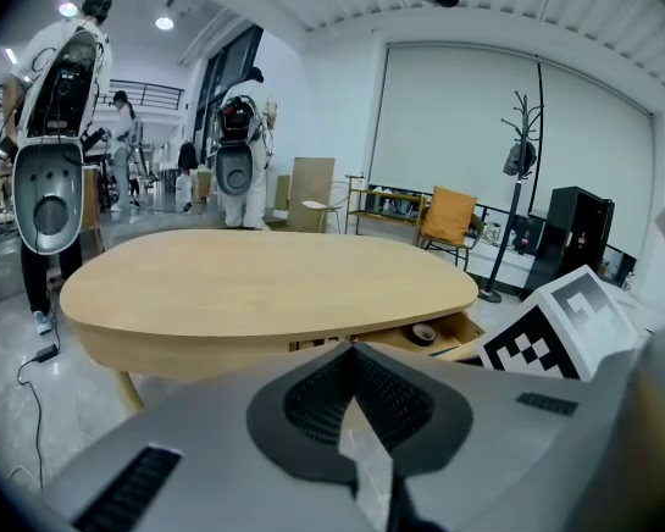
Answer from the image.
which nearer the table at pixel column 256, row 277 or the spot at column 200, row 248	the table at pixel column 256, row 277
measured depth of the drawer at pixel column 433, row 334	0.3 m
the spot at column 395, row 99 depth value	1.5 m
